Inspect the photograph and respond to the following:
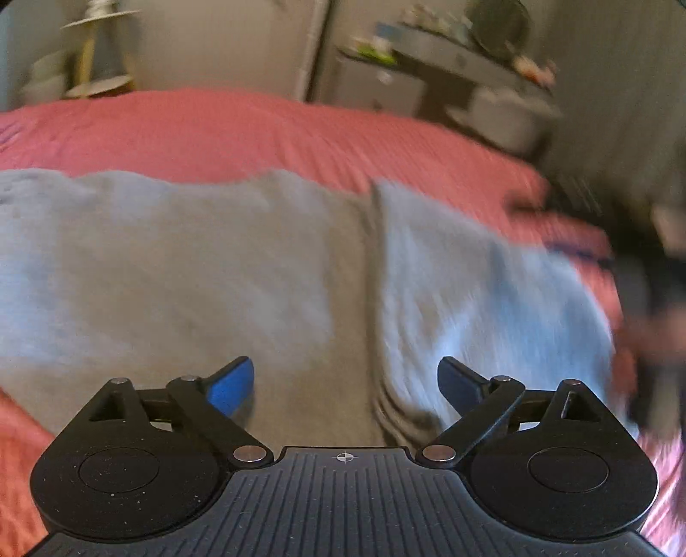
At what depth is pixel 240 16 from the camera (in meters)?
1.234

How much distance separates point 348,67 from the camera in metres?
1.199

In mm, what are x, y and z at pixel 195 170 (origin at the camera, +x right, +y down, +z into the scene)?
(-155, -120, 304)

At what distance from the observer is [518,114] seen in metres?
1.155

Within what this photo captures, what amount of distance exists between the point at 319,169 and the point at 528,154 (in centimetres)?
154.9

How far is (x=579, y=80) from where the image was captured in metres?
1.080

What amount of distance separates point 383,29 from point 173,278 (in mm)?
1762

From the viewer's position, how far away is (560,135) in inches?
50.91

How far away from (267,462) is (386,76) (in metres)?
1.546

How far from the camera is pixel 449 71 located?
1.237 m

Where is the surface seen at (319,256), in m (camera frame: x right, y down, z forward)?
(-0.016, -0.019, 0.232)

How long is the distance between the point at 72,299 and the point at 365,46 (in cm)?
173.8

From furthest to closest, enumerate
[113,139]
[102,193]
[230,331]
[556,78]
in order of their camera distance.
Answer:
[556,78], [113,139], [102,193], [230,331]

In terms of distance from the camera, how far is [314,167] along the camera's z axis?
356mm

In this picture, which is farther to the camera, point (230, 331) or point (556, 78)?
point (556, 78)

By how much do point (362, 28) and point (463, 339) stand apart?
5.781 feet

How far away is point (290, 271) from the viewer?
0.713ft

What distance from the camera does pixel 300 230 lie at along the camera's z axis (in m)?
0.243

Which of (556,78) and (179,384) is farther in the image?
(556,78)

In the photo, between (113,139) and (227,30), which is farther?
(227,30)

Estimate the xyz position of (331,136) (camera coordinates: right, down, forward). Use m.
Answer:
(-0.015, -0.215, 0.440)

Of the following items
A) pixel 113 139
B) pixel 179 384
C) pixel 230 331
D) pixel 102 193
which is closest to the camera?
pixel 179 384

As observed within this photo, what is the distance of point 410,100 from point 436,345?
146.0cm
